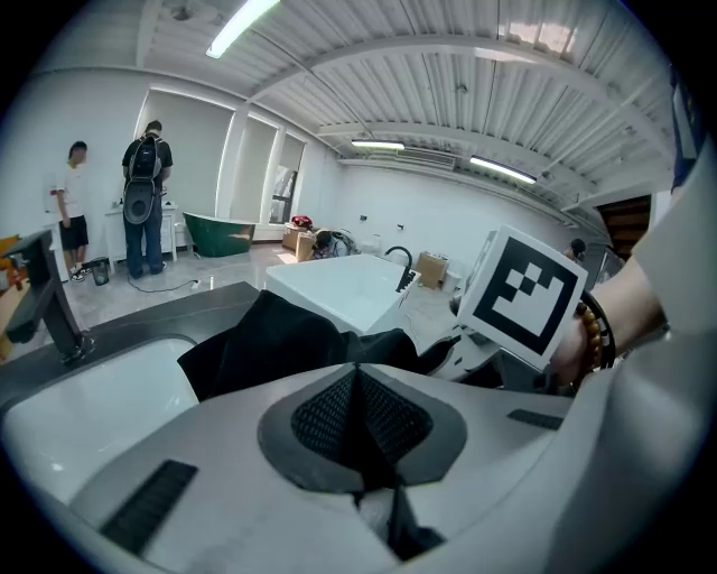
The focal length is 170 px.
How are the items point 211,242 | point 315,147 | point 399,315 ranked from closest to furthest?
point 399,315 → point 211,242 → point 315,147

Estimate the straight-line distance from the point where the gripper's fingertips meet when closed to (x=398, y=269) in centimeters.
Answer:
188.7

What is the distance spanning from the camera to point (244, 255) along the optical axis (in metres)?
2.758

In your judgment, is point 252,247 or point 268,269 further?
point 252,247

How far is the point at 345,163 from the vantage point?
14.149ft

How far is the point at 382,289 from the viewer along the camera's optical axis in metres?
1.759

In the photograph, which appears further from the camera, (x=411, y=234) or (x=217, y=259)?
(x=411, y=234)

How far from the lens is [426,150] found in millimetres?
2854

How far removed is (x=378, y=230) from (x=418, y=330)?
344.1 centimetres

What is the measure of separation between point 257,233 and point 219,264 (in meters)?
1.571

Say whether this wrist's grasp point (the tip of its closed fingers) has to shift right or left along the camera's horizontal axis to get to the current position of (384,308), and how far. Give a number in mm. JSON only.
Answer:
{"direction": "right", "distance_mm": 149}

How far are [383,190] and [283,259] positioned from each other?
327.2 centimetres

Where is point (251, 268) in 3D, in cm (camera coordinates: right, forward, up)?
(-158.8, 233.5, 21.8)

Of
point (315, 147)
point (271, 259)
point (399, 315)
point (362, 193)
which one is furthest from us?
point (362, 193)

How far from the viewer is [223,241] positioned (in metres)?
2.325

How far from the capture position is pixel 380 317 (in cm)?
81.9

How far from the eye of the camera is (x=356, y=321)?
0.721 m

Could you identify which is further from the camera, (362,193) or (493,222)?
(362,193)

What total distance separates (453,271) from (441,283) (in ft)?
1.437

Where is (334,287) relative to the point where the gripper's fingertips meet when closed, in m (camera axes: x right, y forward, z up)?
(-0.167, 1.141, 0.018)

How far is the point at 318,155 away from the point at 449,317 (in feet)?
15.978

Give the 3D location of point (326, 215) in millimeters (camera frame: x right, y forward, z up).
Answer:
(-892, 4940, 2062)

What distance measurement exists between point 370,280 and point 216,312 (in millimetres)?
1559

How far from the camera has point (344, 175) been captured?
15.491ft

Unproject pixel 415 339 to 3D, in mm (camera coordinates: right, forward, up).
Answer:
(645, 1722, -613)

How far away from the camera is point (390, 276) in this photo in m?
1.860

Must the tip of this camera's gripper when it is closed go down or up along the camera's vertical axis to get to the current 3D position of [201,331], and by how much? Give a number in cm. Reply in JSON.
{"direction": "down", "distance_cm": 3.2}
